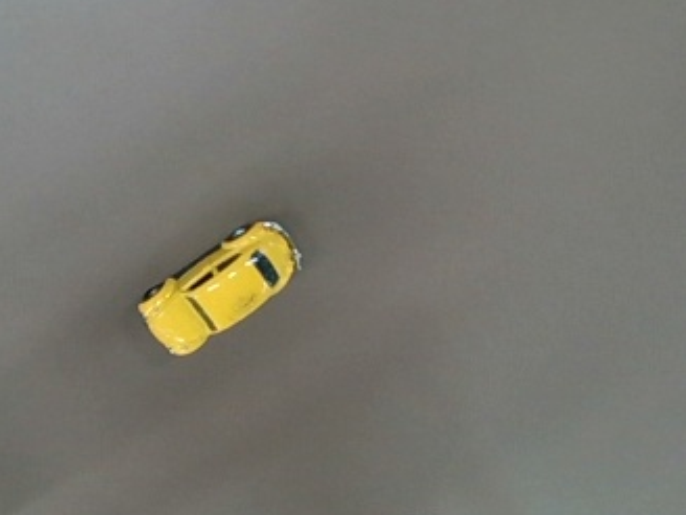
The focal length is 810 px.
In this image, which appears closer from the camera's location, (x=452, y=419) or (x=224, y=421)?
(x=224, y=421)

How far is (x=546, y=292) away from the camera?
0.60m

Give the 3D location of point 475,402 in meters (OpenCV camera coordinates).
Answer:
(0.094, 0.106, 0.618)

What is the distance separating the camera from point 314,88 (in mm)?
514

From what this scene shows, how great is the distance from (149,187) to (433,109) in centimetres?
19.1

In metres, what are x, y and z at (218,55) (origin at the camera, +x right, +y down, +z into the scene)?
(-0.077, -0.125, 0.491)

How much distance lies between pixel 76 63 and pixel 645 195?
397mm

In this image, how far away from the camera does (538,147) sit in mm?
567

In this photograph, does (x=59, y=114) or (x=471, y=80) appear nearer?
(x=59, y=114)

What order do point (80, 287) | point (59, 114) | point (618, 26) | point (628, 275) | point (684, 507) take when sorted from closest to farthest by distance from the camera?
point (59, 114)
point (80, 287)
point (618, 26)
point (628, 275)
point (684, 507)

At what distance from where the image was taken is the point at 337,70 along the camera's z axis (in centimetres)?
51.4

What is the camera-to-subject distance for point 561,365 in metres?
0.63

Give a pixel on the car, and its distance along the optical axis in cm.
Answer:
(218,287), 49.6 cm

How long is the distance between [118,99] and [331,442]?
0.945ft

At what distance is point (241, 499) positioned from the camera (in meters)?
0.59

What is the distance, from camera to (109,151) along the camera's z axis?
1.614 feet

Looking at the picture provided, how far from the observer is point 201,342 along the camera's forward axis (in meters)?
0.51

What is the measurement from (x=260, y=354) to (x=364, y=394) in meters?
0.08
